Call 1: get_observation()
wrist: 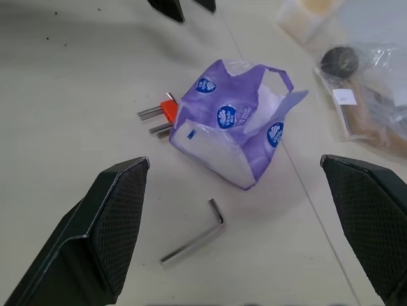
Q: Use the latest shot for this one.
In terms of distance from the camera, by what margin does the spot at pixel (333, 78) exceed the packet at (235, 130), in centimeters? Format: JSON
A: {"answer_cm": 20.2}
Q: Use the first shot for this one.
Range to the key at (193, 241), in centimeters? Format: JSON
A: {"answer_cm": 20.4}
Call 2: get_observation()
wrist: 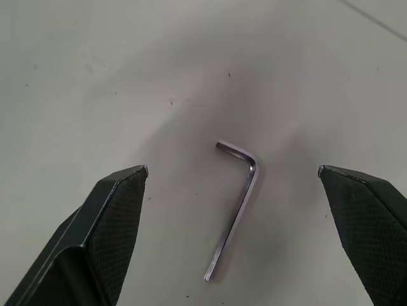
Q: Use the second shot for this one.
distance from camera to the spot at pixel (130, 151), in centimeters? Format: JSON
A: {"answer_cm": 13.7}
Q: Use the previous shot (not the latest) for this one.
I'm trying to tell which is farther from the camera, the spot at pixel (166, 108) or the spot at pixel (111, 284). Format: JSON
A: {"answer": "spot at pixel (166, 108)"}
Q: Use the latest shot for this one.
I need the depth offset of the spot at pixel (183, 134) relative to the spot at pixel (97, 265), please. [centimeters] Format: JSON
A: {"answer_cm": 7.9}
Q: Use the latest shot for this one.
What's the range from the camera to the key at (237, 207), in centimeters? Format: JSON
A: {"answer_cm": 12.8}
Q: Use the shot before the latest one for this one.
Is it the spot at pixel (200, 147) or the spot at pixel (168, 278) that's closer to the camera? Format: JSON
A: {"answer": "spot at pixel (168, 278)"}
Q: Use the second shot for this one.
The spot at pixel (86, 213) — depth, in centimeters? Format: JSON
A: {"answer_cm": 6.4}
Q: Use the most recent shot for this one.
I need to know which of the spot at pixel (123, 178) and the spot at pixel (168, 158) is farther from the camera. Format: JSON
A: {"answer": "spot at pixel (168, 158)"}
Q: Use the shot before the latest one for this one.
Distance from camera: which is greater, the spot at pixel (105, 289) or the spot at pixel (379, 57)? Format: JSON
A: {"answer": "spot at pixel (379, 57)"}
